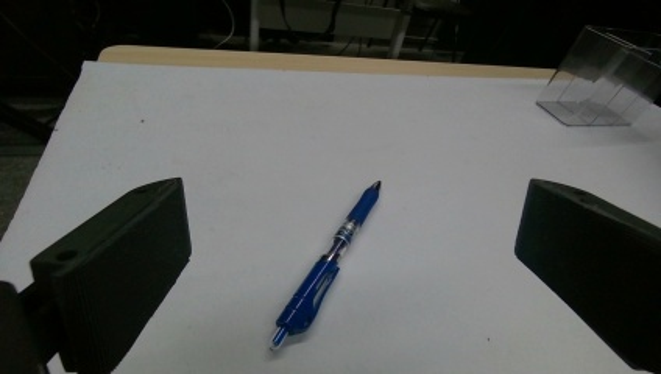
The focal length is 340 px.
Query: What's the 3D distance the spot at (200,137) to the spot at (638,150)?
Result: approx. 508 mm
Query: Camera distance of the spot at (571,237)?
Result: approx. 81 mm
Query: Which of the spot at (194,122) and the spot at (192,179) is at the front, depth-wise?
Result: the spot at (192,179)
